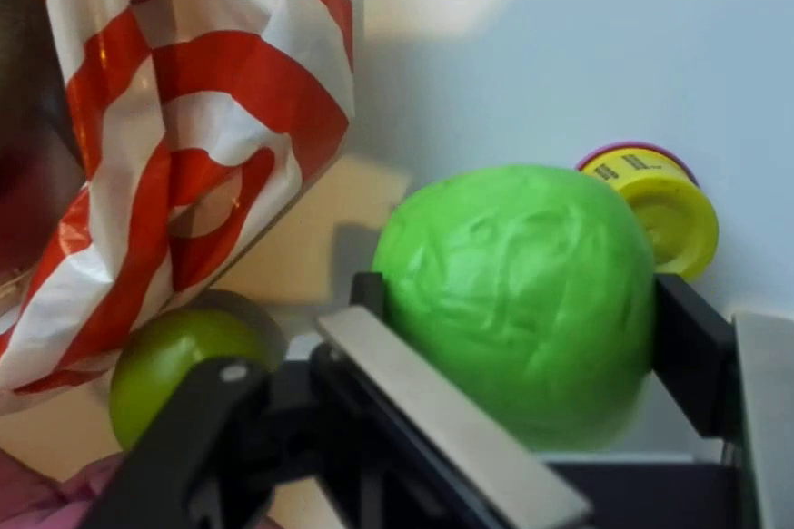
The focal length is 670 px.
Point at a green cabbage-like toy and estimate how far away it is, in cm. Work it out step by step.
Pixel: (514, 255)
Edge pixels: (422, 189), (641, 382)
Apparent size = √((641 - 422)² + (382 - 189)²) = 292 px
Real size ≈ 6.9 cm
Depth = focal length × real size / apparent size = 670 × 6.9 / 292 = 15.8 cm
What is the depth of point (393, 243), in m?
0.165
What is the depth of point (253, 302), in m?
0.299
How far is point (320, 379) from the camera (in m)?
0.114
